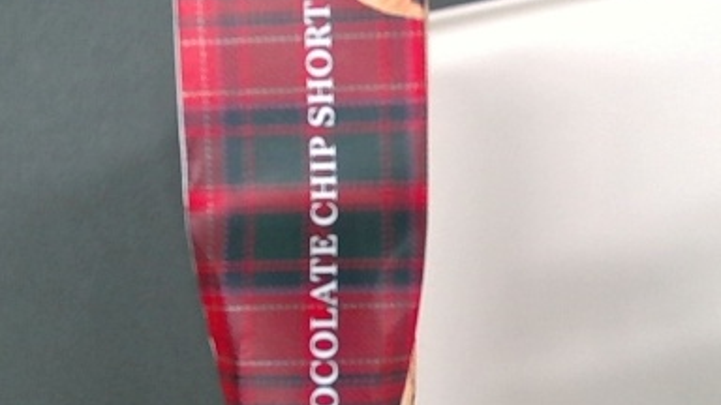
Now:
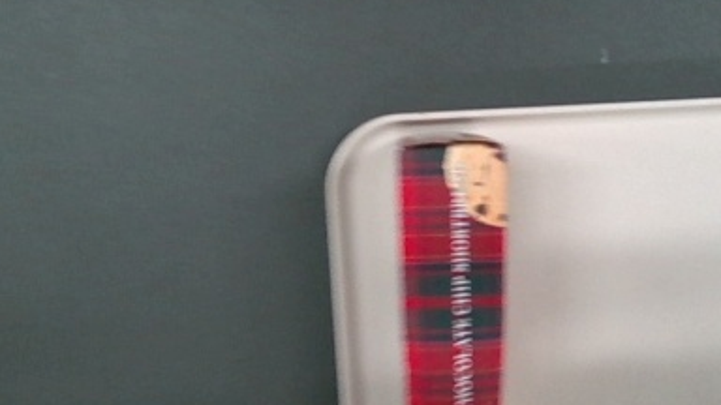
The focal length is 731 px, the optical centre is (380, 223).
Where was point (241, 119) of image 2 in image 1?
[102, 103]
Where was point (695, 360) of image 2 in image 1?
[608, 265]
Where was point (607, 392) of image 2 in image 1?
[528, 314]
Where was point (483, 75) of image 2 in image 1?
hidden
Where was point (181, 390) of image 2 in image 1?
[91, 398]
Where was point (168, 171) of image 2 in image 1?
[35, 170]
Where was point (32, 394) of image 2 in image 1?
out of view
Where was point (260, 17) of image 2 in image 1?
out of view
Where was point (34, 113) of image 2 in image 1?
out of view
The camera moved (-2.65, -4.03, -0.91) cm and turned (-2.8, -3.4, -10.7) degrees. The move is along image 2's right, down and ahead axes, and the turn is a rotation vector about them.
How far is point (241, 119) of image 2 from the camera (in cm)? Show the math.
In image 1: (102, 103)
Lens distortion: small
Without the rotation = (102, 103) rotated by (2.8, 3.4, 10.7) degrees = (178, 24)
Disparity in y = 24 − 119 = -95 px
Pixels from centre = 24 − 223 = -199 px
Depth = (focal length × move down − pixels from centre × move ahead) / disparity = (731 × (-4.03) − (-199) × (-0.91)) / (-95) = (-2945.93 − 181.09) / (-95) = -3127.02 / (-95) = 32.9 cm
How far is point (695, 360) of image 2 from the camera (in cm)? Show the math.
In image 1: (608, 265)
Lens distortion: small
Without the rotation = (608, 265) rotated by (2.8, 3.4, 10.7) degrees = (647, 276)
Disparity in y = 276 − 360 = -84 px
Pixels from centre = 276 − 223 = 53 px
Depth = (focal length × move down − pixels from centre × move ahead) / disparity = (731 × (-4.03) − 53 × (-0.91)) / (-84) = (-2945.93 − (-48.23)) / (-84) = -2897.7 / (-84) = 34.5 cm
